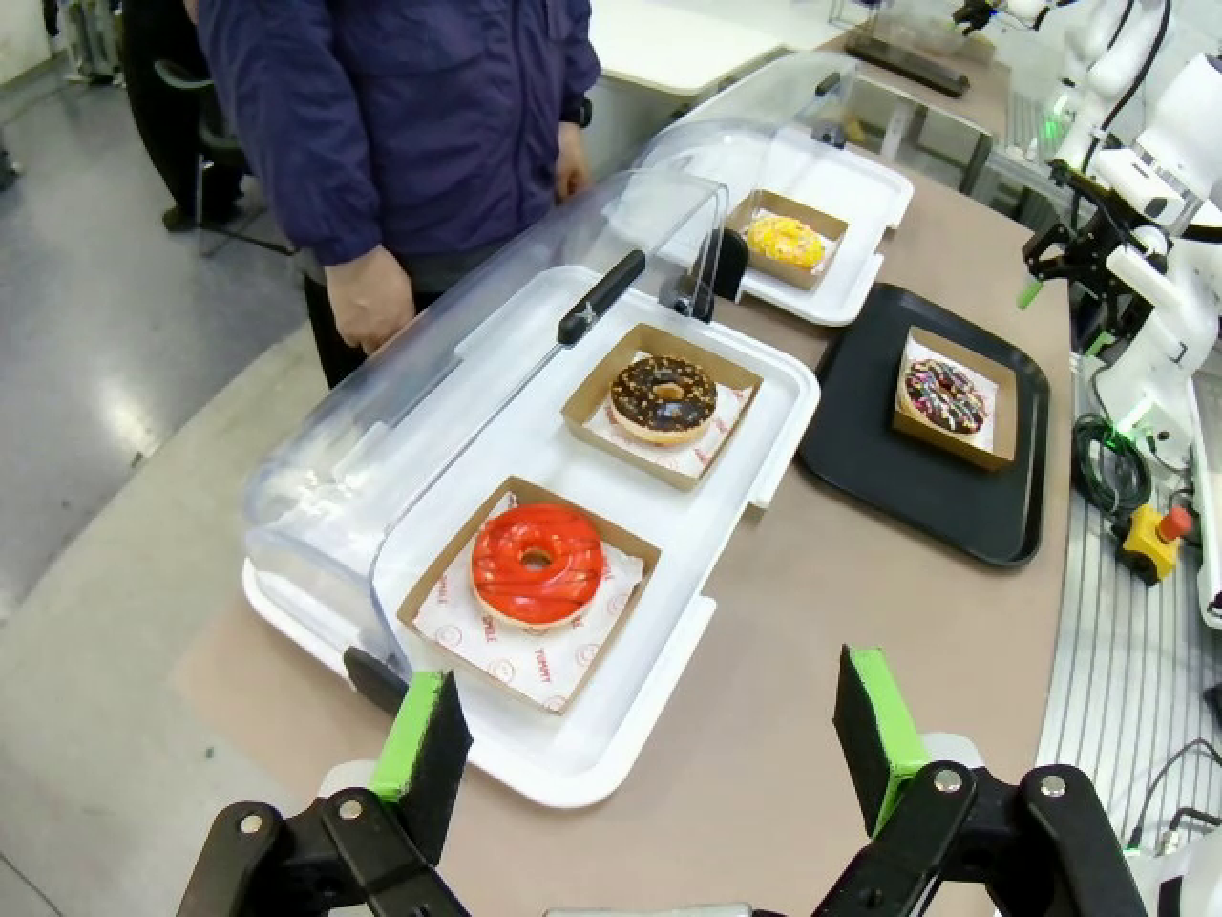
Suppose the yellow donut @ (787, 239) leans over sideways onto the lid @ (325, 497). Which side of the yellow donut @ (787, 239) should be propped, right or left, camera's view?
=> left
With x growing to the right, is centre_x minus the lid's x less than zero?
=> no
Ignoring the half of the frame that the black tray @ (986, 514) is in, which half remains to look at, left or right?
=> left
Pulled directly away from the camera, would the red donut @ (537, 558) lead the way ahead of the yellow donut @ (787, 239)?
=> no
